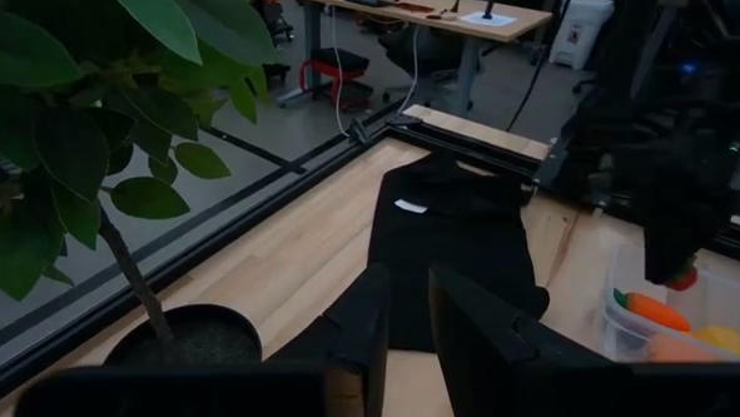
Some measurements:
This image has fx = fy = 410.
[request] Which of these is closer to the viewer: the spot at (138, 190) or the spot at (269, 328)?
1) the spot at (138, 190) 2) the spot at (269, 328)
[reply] 1
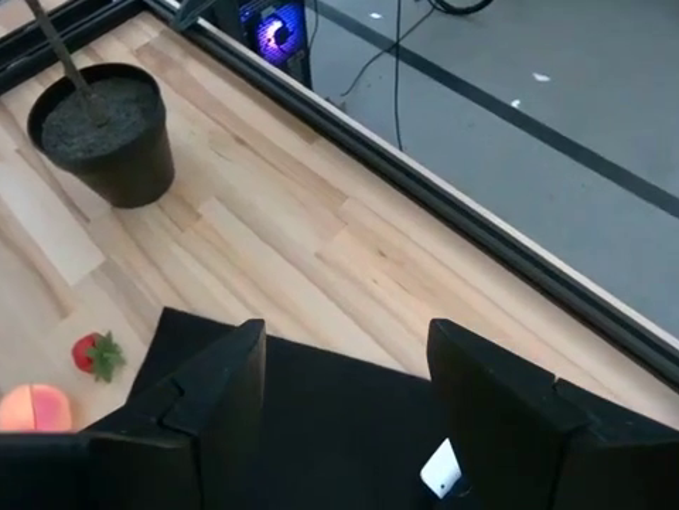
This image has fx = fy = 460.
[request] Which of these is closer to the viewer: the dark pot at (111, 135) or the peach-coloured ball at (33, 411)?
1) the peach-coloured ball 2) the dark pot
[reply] 1
